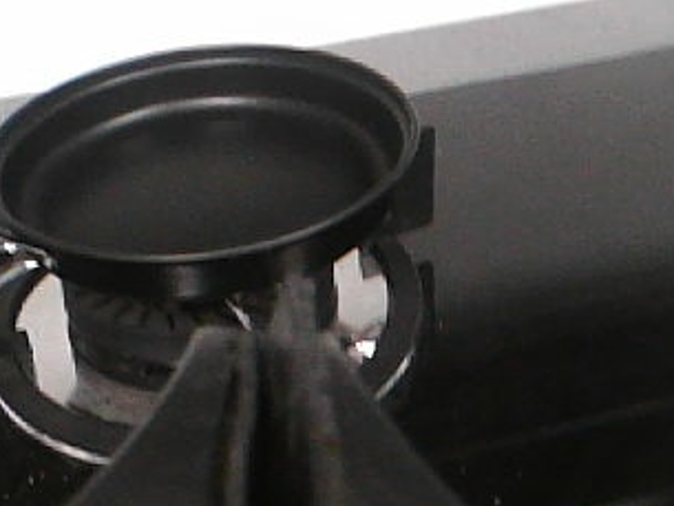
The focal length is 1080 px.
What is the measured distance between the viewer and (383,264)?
46.7cm

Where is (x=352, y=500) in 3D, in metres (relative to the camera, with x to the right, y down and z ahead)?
(0.001, 0.018, 0.082)

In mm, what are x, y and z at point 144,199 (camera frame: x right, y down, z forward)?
(-77, -21, 428)

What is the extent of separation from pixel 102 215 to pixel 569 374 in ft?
0.619

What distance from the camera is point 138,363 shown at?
398 mm

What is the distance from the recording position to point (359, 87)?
44.7 cm

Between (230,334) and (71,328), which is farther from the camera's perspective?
(71,328)

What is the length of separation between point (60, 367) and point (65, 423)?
1.18 inches

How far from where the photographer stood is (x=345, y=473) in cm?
8.6

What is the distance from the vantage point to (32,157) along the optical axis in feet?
1.397

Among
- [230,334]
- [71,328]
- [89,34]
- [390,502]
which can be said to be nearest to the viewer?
[390,502]

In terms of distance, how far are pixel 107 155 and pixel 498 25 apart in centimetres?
35.6

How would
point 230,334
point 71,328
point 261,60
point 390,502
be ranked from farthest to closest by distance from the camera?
point 261,60 → point 71,328 → point 230,334 → point 390,502

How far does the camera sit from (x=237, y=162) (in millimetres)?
447

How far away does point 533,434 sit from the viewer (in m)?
0.397

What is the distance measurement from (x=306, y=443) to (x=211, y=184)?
34.6 centimetres

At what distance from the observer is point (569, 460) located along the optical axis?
38.6 centimetres

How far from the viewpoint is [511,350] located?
435 mm

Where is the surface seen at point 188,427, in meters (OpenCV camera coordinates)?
(-0.013, 0.015, 0.096)

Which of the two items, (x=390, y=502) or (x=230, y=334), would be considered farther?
(x=230, y=334)

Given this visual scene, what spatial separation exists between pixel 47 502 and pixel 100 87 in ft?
0.568

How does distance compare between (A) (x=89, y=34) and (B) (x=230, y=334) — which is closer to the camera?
(B) (x=230, y=334)

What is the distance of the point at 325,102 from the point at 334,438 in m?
0.374
